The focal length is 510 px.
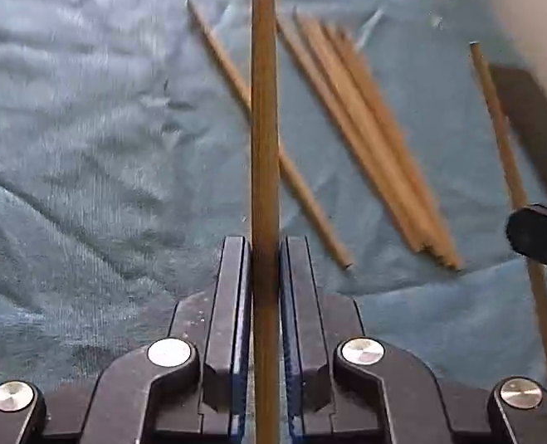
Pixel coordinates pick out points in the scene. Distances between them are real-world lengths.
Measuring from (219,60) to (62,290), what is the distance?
0.664 feet

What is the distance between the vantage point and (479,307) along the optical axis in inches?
11.92

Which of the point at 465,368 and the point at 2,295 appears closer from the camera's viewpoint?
the point at 2,295

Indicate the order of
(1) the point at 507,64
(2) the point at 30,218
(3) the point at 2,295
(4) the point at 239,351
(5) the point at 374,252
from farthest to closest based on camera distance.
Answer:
1. (1) the point at 507,64
2. (5) the point at 374,252
3. (2) the point at 30,218
4. (3) the point at 2,295
5. (4) the point at 239,351

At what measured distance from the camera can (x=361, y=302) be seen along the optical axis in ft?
0.922

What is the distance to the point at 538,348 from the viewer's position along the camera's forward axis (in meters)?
0.298

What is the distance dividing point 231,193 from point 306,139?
2.91 inches

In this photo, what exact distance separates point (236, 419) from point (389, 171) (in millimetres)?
284

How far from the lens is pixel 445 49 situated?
18.18 inches

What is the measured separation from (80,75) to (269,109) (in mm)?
216

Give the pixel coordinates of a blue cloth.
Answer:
[39, 80]

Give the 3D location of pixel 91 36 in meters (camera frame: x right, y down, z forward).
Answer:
(-0.130, -0.127, 0.326)

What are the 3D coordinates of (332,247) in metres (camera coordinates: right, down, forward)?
(0.034, 0.015, 0.294)

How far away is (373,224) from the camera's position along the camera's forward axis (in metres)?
0.315

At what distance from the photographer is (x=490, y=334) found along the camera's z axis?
293mm

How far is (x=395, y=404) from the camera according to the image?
7.3 centimetres

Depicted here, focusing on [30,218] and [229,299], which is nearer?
[229,299]

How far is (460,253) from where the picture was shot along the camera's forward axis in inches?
12.74

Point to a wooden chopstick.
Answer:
(261, 95)
